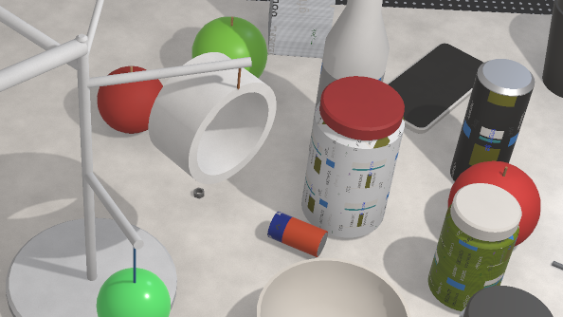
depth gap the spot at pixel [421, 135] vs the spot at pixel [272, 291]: 22.2 cm
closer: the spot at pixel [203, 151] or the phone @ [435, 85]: the spot at pixel [203, 151]
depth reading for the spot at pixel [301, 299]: 92.7 cm
